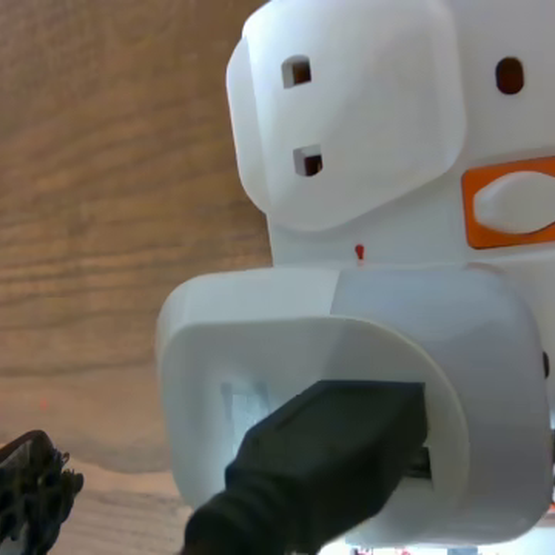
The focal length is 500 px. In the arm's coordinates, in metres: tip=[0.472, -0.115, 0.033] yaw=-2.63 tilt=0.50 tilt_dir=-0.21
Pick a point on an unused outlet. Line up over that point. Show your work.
Unused outlet: at (307, 159)
Spot straight below the gripper: (355, 387)
Offset right in the image ≈ -0.004 m
Offset up in the image ≈ 0.058 m
Image right, in the arm's axes = (cos(yaw), sin(yaw)) = (cos(-2.63), sin(-2.63)) = (-0.872, -0.490)
Image up, in the arm's axes = (-sin(yaw), cos(yaw)) = (0.490, -0.872)
Move = offset right · image right + offset up · image up = -0.004 · (-0.872, -0.490) + 0.058 · (0.490, -0.872) = (0.032, -0.049) m
Target = tip + move = (0.472, -0.115) + (0.032, -0.049) = (0.504, -0.164) m
Length of the move = √(0.032² + (-0.049)²) = 0.059 m
Already lined up (within 0.02 m)? 0.059 ≥ 0.02, so no
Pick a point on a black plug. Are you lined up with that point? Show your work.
Black plug: at (315, 472)
Spot straight below the gripper: (355, 387)
Offset right in the image ≈ 0.020 m (as if seen from straight overhead; perspective puts the point's pixel left of the landing spot)
Offset up in the image ≈ 0.021 m (as if seen from straight overhead; perspective puts the point's pixel below the landing spot)
Image right, in the arm's axes = (cos(yaw), sin(yaw)) = (cos(-2.63), sin(-2.63)) = (-0.872, -0.490)
Image up, in the arm's axes = (-sin(yaw), cos(yaw)) = (0.490, -0.872)
Move = offset right · image right + offset up · image up = 0.020 · (-0.872, -0.490) + 0.021 · (0.490, -0.872) = (-0.007, -0.028) m
Target = tip + move = (0.472, -0.115) + (-0.007, -0.028) = (0.465, -0.143) m
Length of the move = √((-0.007)² + (-0.028)²) = 0.029 m
Lined up (within 0.02 m)? 0.029 ≥ 0.02, so no
